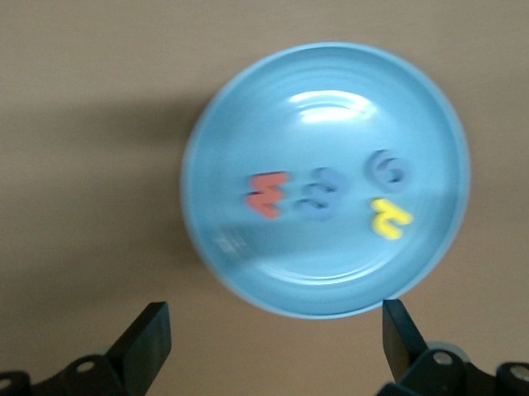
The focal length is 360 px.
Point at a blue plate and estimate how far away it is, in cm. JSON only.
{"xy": [327, 162], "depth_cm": 26.3}
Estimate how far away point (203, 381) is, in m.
0.299
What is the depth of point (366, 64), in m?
0.239
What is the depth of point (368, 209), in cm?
27.3
